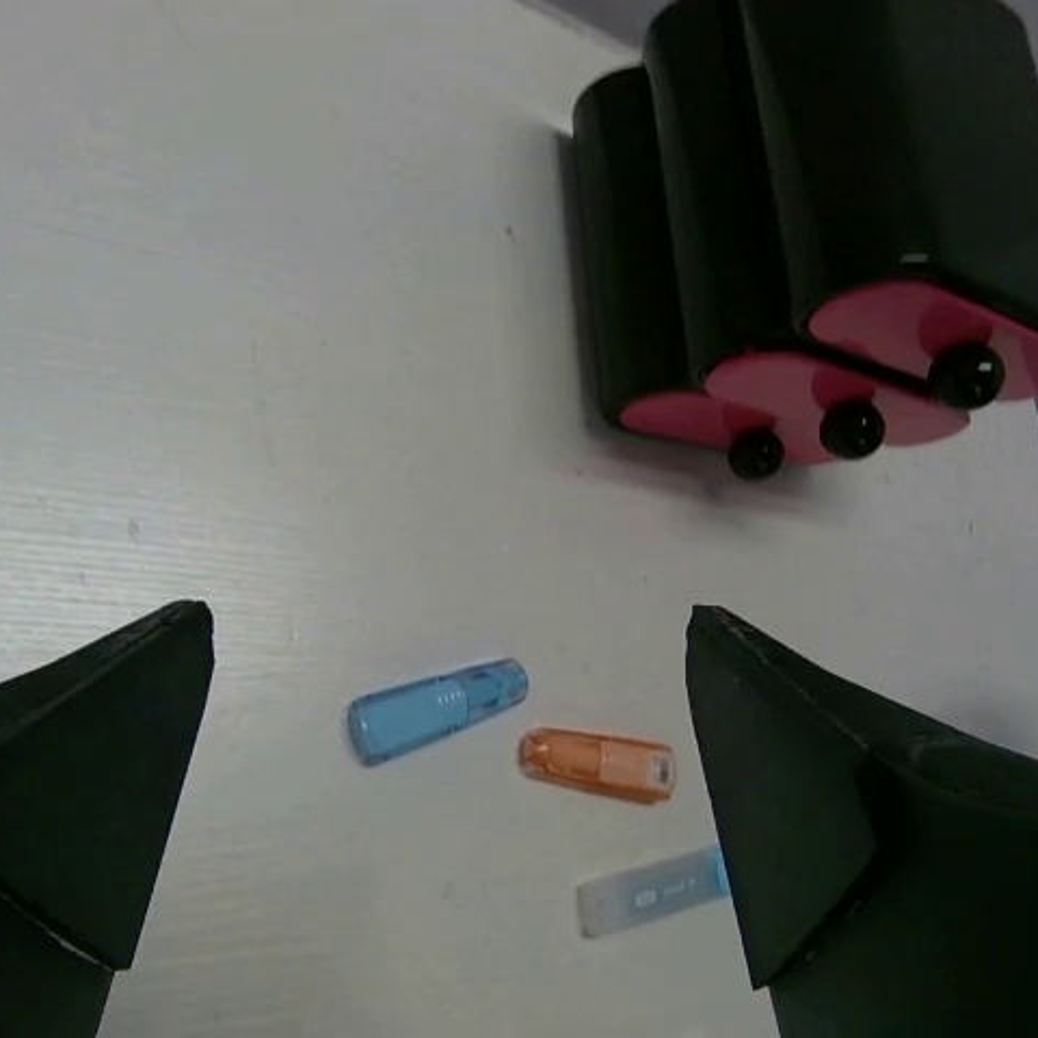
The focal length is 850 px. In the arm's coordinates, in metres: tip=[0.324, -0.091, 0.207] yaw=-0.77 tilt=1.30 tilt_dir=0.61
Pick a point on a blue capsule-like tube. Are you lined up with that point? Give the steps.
Blue capsule-like tube: pixel (392, 723)
Where the gripper would land if lowered straight down: (158, 730)
Error right in the picture ~ 0.088 m
Error up in the picture ~ 0.007 m
Picture right, in the arm's axes = (cos(yaw), sin(yaw)) = (cos(-0.77), sin(-0.77)) = (0.718, -0.696)
Picture up, in the arm's axes = (-sin(yaw), cos(yaw)) = (0.696, 0.718)
Move = error right * picture right + error up * picture up = 0.088 * (0.718, -0.696) + 0.007 * (0.696, 0.718) = (0.068, -0.056) m
Target = tip + move = (0.324, -0.091) + (0.068, -0.056) = (0.392, -0.147) m
Distance to move = sqrt(0.068**2 + (-0.056)**2) = 0.088 m
Lined up (within 0.02 m)? 0.088 >= 0.02, so no
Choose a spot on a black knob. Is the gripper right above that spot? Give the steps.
Black knob: pixel (969, 368)
Where the gripper would land if lowered straight down: (158, 730)
Error right in the picture ~ 0.282 m
Error up in the picture ~ 0.158 m
Picture right, in the arm's axes = (cos(yaw), sin(yaw)) = (cos(-0.77), sin(-0.77)) = (0.718, -0.696)
Picture up, in the arm's axes = (-sin(yaw), cos(yaw)) = (0.696, 0.718)
Move = error right * picture right + error up * picture up = 0.282 * (0.718, -0.696) + 0.158 * (0.696, 0.718) = (0.312, -0.083) m
Target = tip + move = (0.324, -0.091) + (0.312, -0.083) = (0.636, -0.174) m
Distance to move = sqrt(0.312**2 + (-0.083)**2) = 0.323 m
Lined up (within 0.02 m)? 0.323 >= 0.02, so no
